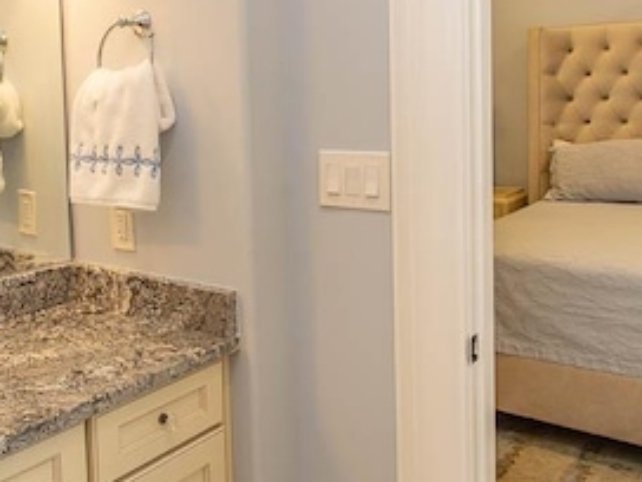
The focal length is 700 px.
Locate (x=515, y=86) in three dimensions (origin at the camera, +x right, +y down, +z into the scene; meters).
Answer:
(1.19, -0.98, 4.46)

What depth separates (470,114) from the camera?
1.29 meters

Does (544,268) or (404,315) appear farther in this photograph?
(544,268)

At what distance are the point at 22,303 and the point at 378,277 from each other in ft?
2.65

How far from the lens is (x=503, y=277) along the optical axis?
2.78m

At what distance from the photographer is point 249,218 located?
1408 mm

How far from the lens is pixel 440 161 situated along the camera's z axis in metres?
1.30

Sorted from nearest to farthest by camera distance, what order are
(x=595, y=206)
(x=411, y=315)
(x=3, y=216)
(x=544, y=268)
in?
1. (x=411, y=315)
2. (x=3, y=216)
3. (x=544, y=268)
4. (x=595, y=206)

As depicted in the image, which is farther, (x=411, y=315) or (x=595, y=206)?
(x=595, y=206)

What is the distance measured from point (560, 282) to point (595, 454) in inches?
25.0

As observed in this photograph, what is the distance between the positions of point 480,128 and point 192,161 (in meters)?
0.58

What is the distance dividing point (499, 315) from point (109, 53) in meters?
1.88

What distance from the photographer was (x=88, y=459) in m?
1.20

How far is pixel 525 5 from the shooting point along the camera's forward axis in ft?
14.2

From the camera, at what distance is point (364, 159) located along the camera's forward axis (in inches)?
54.9

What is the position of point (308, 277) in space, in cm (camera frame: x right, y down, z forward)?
(-3, 7, 151)

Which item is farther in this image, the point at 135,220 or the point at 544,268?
the point at 544,268

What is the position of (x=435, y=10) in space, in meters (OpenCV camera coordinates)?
(0.20, -0.41, 1.25)

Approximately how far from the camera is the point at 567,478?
2.63 m

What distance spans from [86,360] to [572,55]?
3.65 metres

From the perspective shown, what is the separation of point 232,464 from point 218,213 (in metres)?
0.52

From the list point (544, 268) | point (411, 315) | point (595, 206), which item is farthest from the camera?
point (595, 206)

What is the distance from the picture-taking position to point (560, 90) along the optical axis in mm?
4254
